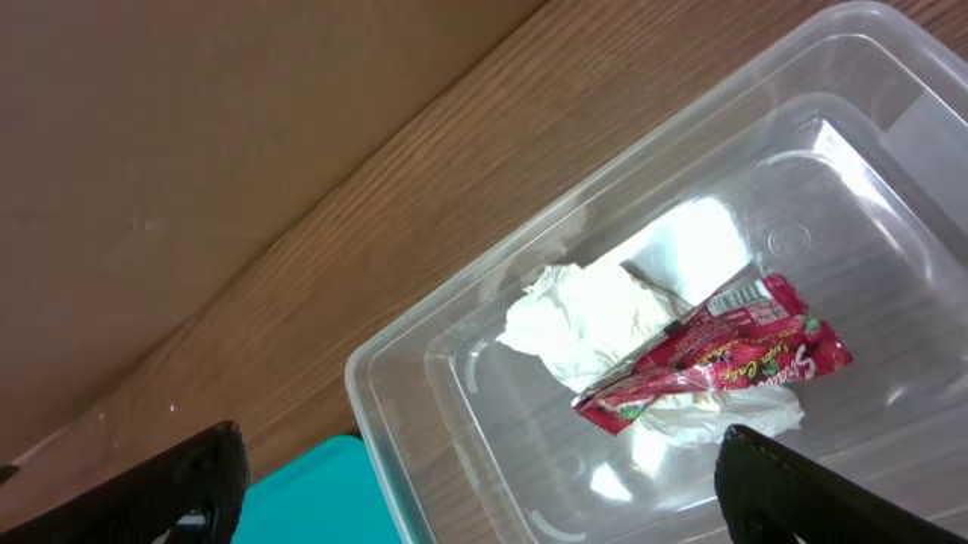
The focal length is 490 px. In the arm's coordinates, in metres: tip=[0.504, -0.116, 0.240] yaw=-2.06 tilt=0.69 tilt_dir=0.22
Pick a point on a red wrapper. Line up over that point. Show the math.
Red wrapper: at (750, 340)
Spot straight below the gripper: (648, 358)
Offset right in the image ~ 0.049 m
Offset up in the image ~ 0.012 m
Image right, in the arm's axes = (cos(yaw), sin(yaw)) = (cos(-2.06), sin(-2.06)) = (-0.470, -0.883)
Image up, in the arm's axes = (-sin(yaw), cos(yaw)) = (0.883, -0.470)
Move = offset right * image right + offset up * image up = 0.049 * (-0.470, -0.883) + 0.012 * (0.883, -0.470) = (-0.012, -0.049) m
Goal = tip + move = (0.504, -0.116) + (-0.012, -0.049) = (0.492, -0.165) m
Distance to move = sqrt((-0.012)**2 + (-0.049)**2) = 0.050 m
Already lined up (within 0.02 m)? 0.050 >= 0.02, so no
